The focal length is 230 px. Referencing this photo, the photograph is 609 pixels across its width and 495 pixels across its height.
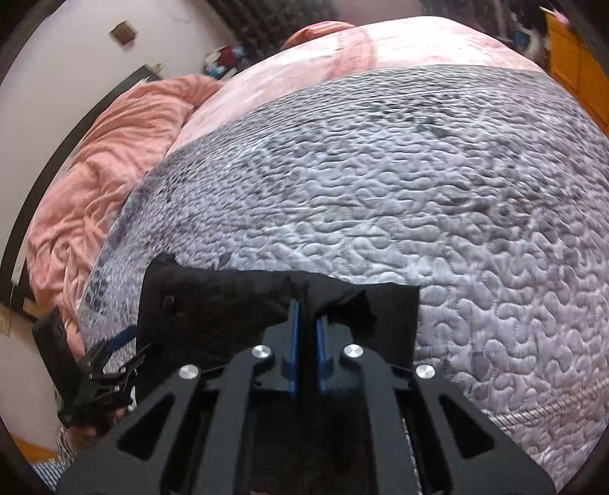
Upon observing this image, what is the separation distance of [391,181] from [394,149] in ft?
0.197

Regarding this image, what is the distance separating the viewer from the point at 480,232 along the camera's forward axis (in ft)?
0.613

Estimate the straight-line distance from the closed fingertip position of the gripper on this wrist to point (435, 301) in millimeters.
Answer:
127

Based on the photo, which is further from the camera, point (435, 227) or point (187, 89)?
point (187, 89)

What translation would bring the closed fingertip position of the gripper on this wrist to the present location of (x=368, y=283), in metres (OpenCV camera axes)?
(0.059, -0.005, 0.089)

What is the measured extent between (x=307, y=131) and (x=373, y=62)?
1.152ft

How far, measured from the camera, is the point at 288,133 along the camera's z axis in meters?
0.409

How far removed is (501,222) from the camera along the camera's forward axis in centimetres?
17.8

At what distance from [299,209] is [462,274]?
8.15 inches

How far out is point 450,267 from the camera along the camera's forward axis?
0.623 ft

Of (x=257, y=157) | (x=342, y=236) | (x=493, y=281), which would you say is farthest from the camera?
(x=257, y=157)

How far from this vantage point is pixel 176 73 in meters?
1.429

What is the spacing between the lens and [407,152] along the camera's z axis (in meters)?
0.268

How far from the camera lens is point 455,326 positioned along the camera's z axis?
0.166m

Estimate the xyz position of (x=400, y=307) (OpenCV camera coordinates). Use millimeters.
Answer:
(67, 40, 153)

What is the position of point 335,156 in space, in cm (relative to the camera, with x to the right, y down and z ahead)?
(4.2, -13.6, 31.8)

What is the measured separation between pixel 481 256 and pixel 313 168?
25.0cm

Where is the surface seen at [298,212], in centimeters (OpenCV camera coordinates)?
(-0.9, -4.8, 29.7)

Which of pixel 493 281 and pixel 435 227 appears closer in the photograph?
pixel 493 281

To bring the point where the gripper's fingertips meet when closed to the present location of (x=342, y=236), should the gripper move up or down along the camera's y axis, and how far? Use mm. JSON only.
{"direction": "up", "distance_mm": 52}

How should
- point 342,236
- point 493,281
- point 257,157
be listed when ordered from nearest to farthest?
point 493,281 < point 342,236 < point 257,157

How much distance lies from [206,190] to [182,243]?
12.6 centimetres

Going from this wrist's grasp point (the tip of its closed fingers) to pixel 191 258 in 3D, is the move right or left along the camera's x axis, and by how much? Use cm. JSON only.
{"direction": "left", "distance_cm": 19.5}

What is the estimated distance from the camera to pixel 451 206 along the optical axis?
0.212 metres

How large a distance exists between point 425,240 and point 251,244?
0.715 ft

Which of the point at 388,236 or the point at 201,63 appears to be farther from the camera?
the point at 201,63

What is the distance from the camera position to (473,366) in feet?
0.471
